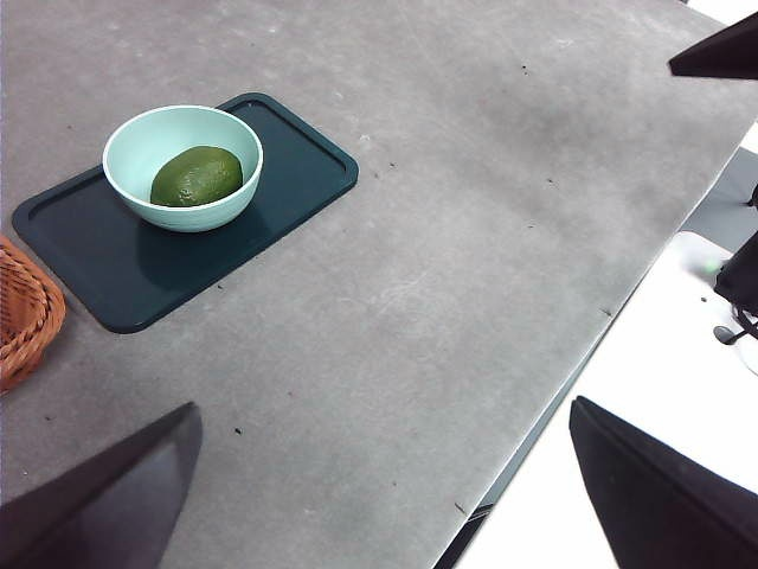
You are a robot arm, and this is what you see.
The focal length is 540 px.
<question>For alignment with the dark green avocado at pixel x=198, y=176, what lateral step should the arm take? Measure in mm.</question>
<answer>left: 153</answer>
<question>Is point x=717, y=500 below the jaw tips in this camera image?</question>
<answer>Yes</answer>
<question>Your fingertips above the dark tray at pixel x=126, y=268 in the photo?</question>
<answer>No</answer>
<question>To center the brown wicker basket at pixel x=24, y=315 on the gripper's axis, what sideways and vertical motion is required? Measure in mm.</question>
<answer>left: 249, down: 77</answer>
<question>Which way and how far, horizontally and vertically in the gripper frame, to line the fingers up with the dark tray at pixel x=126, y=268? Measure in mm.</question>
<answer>left: 211, down: 68</answer>
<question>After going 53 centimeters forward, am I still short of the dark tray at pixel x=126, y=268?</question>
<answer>No</answer>
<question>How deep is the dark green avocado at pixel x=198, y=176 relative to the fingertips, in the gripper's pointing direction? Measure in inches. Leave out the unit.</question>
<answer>13.0</answer>
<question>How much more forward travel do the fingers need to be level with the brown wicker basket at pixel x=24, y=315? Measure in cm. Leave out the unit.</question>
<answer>23.2</answer>
